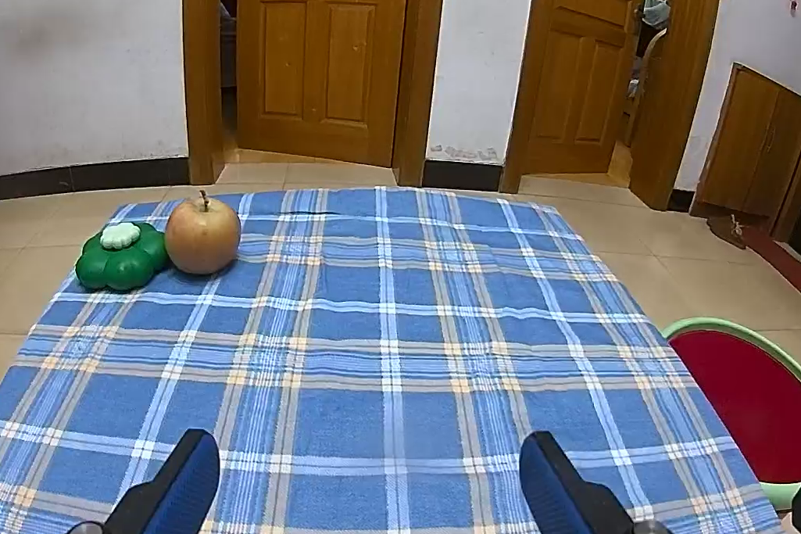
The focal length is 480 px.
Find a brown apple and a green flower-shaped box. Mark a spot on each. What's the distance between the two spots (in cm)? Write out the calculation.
Brown apple: pixel (204, 231), depth ≈ 37.7 cm
Green flower-shaped box: pixel (130, 267), depth ≈ 37.4 cm
Difference in the image plane ≈ 7.5 cm
Depth difference = 37.7 - 37.4 = 0.3 cm
Total distance = sqrt(difference in the image plane^2 + depth difference^2) = sqrt(7.5^2 + 0.3^2) = 7.5 cm
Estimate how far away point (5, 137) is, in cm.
162.1
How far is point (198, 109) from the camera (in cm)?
172.8
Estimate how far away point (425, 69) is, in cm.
171.2
